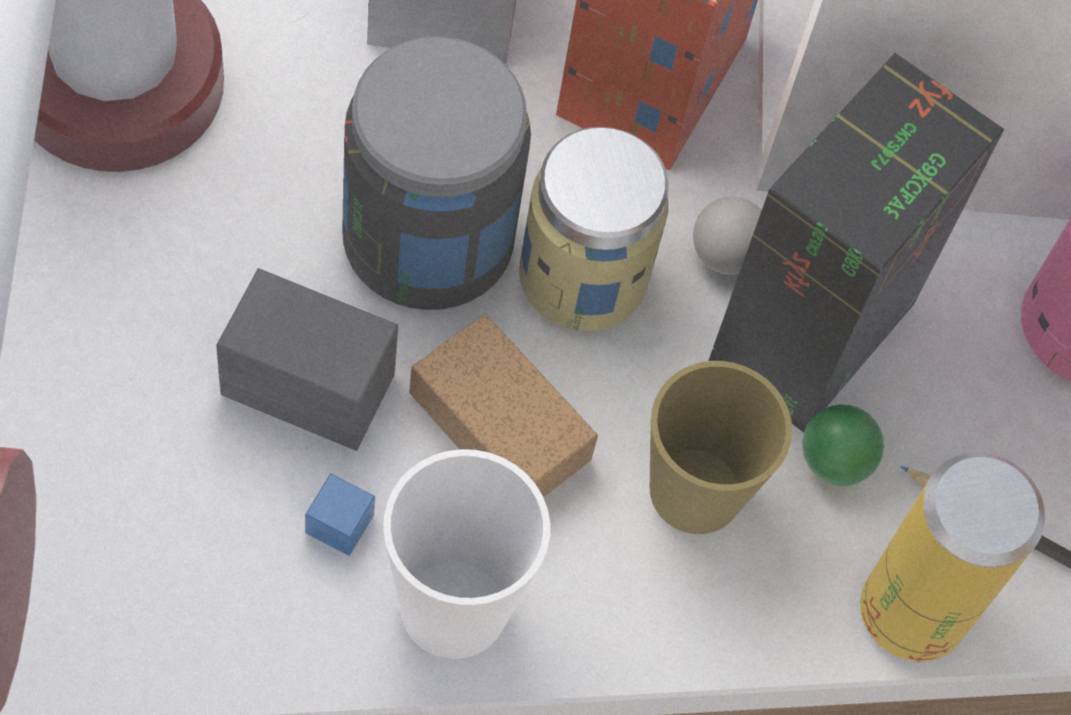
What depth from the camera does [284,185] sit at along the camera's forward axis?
114.2 centimetres

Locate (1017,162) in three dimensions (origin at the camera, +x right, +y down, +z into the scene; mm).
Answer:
(245, -99, 1128)

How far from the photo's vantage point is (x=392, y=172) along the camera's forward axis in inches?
39.76

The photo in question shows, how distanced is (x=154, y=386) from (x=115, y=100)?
148mm

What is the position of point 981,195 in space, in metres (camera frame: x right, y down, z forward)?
(0.233, -0.085, 1.158)

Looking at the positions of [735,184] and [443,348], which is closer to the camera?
[443,348]

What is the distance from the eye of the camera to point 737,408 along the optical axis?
1.053m

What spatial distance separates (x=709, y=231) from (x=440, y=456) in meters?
0.221

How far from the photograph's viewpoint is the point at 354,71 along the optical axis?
117.7cm

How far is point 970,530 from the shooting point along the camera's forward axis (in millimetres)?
942

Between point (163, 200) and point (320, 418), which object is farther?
point (163, 200)

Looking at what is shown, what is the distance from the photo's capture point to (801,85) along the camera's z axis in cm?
107.7

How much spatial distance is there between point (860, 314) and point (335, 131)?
31.7cm

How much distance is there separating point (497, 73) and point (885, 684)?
342mm

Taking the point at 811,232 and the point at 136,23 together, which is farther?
the point at 136,23

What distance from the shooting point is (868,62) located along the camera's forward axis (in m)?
1.056

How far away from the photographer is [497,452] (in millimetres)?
1051
